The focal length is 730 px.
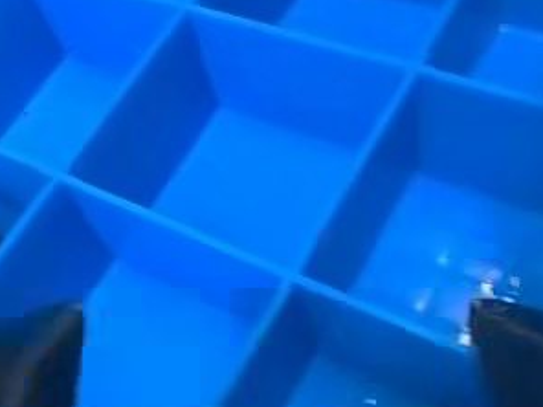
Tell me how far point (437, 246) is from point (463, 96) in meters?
0.033

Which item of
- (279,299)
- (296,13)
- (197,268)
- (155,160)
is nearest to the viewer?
(279,299)

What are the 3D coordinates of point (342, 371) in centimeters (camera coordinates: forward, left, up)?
(14.4, -1.4, -3.4)

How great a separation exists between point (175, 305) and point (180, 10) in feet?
0.223

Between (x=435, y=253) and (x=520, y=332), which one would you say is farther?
(x=435, y=253)

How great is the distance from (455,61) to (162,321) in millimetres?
88

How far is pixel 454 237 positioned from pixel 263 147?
0.170ft

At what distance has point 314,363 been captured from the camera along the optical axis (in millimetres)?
146

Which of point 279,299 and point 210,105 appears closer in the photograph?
point 279,299

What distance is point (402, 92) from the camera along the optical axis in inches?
5.69

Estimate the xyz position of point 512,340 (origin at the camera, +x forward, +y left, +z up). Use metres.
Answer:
(0.092, -0.030, -0.017)

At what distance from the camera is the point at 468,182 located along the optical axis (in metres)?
0.163

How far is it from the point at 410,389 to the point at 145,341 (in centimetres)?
5.8

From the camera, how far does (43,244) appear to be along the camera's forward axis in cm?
14.8

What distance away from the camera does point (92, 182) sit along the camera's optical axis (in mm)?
155

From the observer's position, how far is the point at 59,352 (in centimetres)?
8.4

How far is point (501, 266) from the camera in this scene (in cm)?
15.4

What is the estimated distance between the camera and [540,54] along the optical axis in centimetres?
18.2

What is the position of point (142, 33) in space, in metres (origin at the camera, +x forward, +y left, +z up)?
(0.184, 0.033, 0.043)

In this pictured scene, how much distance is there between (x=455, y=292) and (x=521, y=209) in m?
0.024

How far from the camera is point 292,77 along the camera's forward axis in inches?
6.59

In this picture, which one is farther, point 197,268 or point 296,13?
point 296,13

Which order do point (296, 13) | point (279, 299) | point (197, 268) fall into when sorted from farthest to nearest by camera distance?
point (296, 13) → point (197, 268) → point (279, 299)
